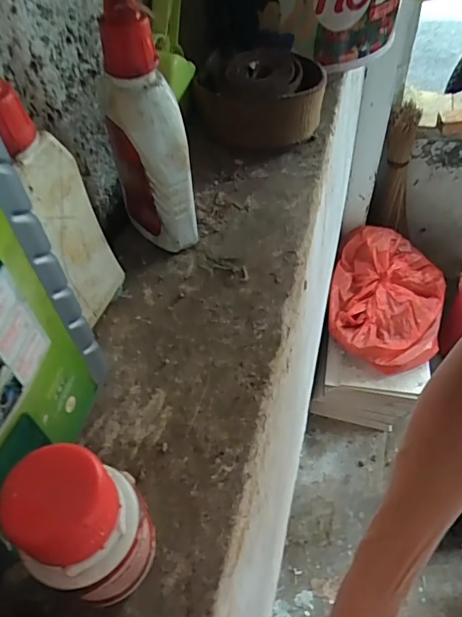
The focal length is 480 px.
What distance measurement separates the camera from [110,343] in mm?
271

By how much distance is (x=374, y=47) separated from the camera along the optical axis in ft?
1.47

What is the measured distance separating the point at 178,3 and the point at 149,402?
31.5 cm

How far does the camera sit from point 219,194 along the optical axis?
347 millimetres

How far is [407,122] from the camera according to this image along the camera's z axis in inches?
43.26

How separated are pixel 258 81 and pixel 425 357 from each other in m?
0.88

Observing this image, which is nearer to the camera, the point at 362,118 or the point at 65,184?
the point at 65,184

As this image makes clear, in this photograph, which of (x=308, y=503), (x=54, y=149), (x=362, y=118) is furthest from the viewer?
(x=308, y=503)

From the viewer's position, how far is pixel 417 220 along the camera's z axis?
1.36m

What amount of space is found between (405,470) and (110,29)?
0.37 meters

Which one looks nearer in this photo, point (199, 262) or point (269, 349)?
point (269, 349)

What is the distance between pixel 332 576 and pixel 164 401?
3.095 ft

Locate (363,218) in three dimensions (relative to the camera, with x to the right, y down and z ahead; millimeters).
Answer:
(335, -229, 1230)

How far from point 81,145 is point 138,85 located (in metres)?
0.08

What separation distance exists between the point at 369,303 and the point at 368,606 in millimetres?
804

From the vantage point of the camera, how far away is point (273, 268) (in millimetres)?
300

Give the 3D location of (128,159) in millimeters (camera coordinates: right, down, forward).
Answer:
(-58, -84, 274)

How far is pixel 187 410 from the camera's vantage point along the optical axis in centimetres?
24.2

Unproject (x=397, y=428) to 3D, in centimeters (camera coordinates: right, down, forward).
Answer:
(41.0, 29.5, 119.1)

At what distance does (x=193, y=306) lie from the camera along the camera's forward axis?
285 millimetres

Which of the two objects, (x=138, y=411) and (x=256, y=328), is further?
(x=256, y=328)

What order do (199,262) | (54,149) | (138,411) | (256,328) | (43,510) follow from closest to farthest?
(43,510) < (54,149) < (138,411) < (256,328) < (199,262)

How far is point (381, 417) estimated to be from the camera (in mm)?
1164
